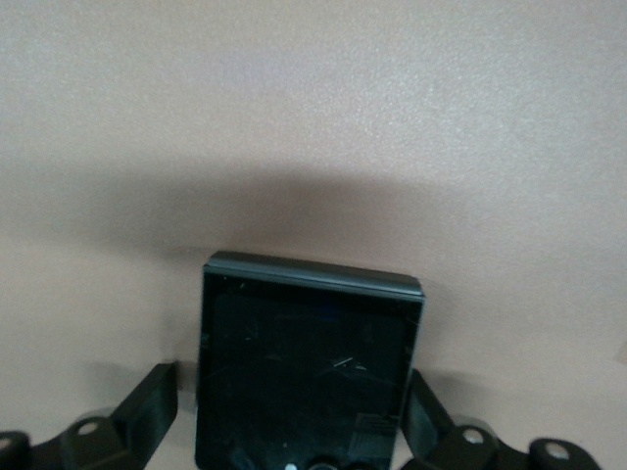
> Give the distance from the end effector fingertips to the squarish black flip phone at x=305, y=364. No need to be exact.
4 centimeters.
